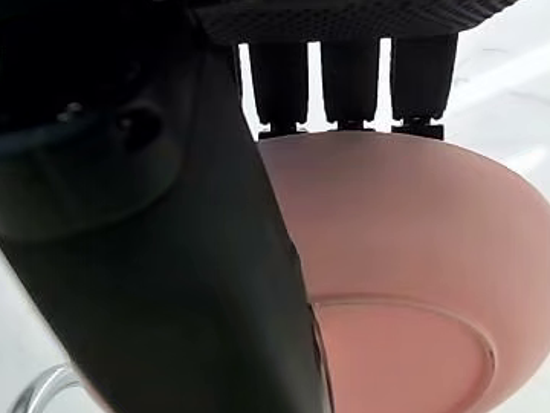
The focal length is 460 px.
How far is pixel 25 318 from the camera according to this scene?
63.4 centimetres

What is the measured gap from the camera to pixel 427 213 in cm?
9.5

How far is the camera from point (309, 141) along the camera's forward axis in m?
0.10

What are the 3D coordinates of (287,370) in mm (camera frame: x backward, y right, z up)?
(-73, 2, -25)

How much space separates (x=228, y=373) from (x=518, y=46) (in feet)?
2.40

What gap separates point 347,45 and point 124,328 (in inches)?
3.47

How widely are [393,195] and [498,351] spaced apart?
0.166 ft

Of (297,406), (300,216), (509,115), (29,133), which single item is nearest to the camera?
(29,133)

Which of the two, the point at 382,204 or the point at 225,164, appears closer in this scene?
the point at 225,164

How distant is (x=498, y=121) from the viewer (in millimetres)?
602

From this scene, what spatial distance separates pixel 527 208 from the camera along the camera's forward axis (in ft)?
0.35

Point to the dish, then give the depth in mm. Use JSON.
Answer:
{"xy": [448, 308], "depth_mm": 99}

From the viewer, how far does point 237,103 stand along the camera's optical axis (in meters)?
0.06

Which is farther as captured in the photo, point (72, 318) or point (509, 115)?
point (509, 115)

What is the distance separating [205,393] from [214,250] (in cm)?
2.4

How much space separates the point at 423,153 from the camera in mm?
98

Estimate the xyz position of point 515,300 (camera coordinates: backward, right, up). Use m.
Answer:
(-0.105, 0.055, -0.022)

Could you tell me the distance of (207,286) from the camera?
0.194ft
